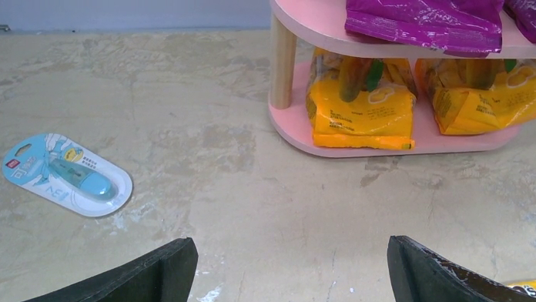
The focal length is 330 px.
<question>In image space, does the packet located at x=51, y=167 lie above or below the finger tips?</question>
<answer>The packet located at x=51, y=167 appears above the finger tips in the image.</answer>
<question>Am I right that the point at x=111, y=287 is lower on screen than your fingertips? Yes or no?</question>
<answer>Yes.</answer>
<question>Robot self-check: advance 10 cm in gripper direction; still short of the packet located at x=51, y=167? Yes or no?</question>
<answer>Yes.</answer>
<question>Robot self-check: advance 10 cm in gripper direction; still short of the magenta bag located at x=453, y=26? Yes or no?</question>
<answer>Yes.</answer>
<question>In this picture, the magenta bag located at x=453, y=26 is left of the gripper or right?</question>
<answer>Easy: right.</answer>
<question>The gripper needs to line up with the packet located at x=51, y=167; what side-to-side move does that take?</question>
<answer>Roughly 30.3 cm to the left.</answer>
